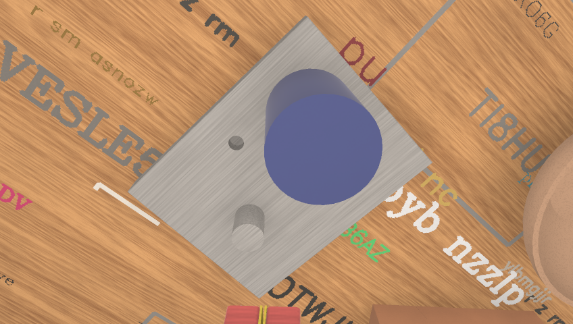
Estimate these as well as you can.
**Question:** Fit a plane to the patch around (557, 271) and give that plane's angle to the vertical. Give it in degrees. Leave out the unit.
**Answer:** 35

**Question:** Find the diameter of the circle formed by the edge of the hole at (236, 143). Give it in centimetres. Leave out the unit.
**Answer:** 1

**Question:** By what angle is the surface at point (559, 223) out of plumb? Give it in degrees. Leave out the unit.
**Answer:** 57

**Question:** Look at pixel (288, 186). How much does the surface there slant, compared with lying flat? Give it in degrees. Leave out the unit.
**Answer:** 0

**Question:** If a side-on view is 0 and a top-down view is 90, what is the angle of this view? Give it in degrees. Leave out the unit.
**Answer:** 68

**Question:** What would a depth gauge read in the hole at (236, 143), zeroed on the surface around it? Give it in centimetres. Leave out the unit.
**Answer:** 1

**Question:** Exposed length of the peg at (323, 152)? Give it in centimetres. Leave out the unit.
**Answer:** 7

